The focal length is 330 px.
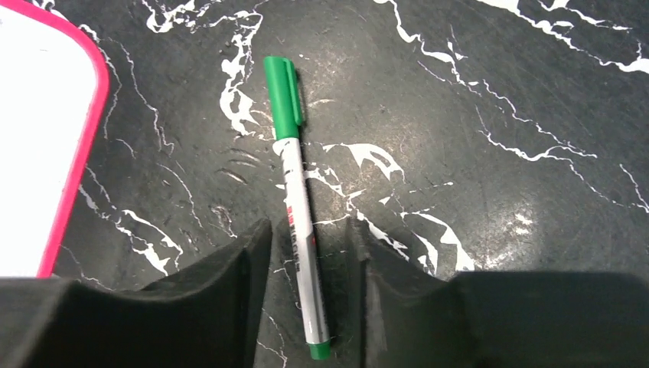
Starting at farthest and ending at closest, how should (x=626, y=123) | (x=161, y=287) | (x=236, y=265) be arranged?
(x=626, y=123), (x=236, y=265), (x=161, y=287)

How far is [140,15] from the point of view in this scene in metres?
0.19

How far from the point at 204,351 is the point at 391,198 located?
3.88 inches

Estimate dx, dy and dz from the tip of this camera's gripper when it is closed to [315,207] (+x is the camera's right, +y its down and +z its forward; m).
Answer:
(0.003, -0.008, 0.007)

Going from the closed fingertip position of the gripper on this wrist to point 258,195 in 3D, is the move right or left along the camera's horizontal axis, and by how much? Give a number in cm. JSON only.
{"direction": "left", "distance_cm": 2.5}

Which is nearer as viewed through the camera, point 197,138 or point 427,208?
point 427,208

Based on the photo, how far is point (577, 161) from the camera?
0.433 feet

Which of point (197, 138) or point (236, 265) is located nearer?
point (236, 265)

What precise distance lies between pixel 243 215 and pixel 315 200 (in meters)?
0.04

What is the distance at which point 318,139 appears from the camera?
15.8 centimetres

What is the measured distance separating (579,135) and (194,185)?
17.7 centimetres

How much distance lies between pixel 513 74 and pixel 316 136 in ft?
0.29

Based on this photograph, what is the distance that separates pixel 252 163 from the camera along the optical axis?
165 mm

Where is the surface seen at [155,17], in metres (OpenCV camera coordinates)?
(-0.096, -0.096, 0.185)

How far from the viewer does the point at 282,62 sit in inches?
6.04

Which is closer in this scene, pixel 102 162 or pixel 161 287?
pixel 161 287

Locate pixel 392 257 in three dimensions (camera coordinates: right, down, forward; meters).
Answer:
(0.020, 0.021, 0.098)

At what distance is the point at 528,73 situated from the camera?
138 mm

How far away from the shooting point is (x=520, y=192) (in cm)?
13.6

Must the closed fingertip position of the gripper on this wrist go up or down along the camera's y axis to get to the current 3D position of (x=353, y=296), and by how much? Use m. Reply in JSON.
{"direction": "down", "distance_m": 0.029}

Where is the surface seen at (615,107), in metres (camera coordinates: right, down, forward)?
(0.115, -0.032, 0.130)

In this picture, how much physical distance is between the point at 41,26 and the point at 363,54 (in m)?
0.14

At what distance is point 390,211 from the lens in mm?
148

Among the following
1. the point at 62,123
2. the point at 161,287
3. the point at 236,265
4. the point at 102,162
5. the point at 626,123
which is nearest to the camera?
the point at 161,287

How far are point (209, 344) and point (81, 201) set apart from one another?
0.531 feet

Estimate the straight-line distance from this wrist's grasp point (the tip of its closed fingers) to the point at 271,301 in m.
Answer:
0.04

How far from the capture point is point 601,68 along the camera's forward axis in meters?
0.13
